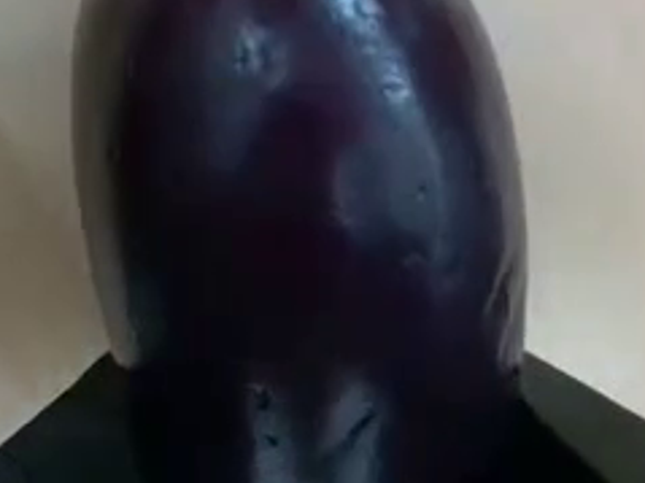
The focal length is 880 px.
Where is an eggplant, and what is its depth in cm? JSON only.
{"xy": [298, 149], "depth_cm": 6.9}
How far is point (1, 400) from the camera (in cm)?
12.2
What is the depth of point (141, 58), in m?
0.071
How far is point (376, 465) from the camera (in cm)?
7.7
